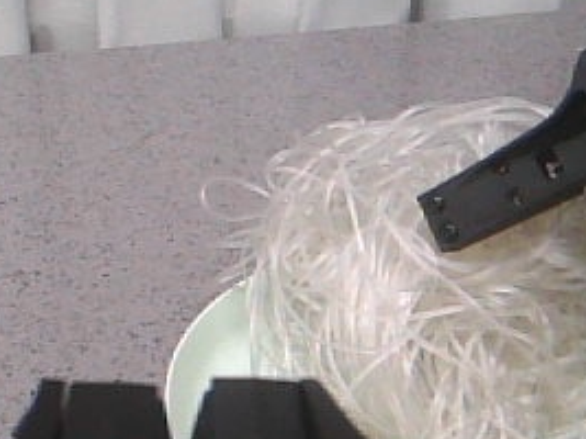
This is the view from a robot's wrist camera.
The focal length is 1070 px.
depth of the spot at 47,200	53.1 centimetres
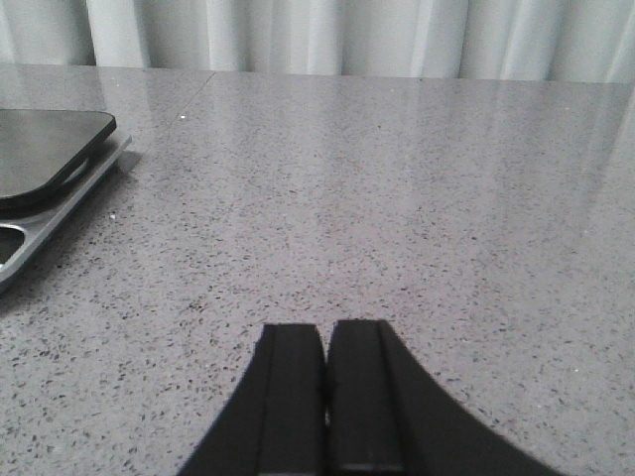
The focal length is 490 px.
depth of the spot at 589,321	23.9 centimetres
